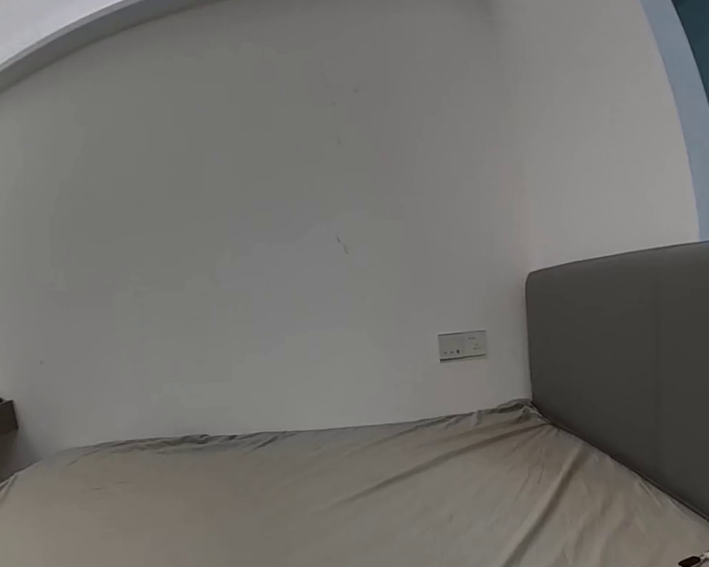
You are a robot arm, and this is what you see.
How far from the camera would you say the spot at (49,529) is? A rough figure will do.
Answer:
0.7 metres
I want to know how far the spot at (502,44) is from the camera. A rough figure will do.
Answer:
1.5 metres
distance from camera to the spot at (696,330)? A rough figure will do.
Answer:
0.5 metres
